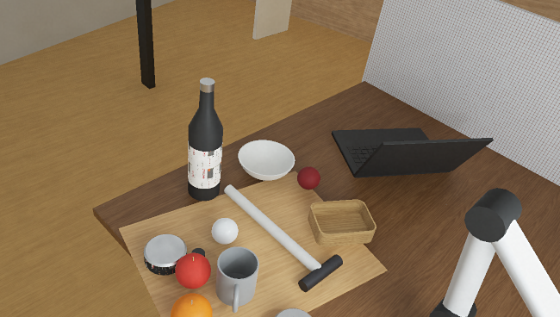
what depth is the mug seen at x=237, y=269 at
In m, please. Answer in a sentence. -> It's about 0.914 m away.
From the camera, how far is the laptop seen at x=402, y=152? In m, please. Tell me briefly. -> Approximately 1.113 m.
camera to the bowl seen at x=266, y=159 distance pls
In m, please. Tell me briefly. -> Roughly 1.218 m from the viewpoint.
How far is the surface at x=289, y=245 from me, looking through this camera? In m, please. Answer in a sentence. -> It's 0.975 m away.
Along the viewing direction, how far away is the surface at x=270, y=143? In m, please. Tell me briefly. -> Somewhere near 1.218 m.
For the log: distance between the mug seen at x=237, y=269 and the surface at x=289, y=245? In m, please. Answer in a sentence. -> That's roughly 0.129 m.
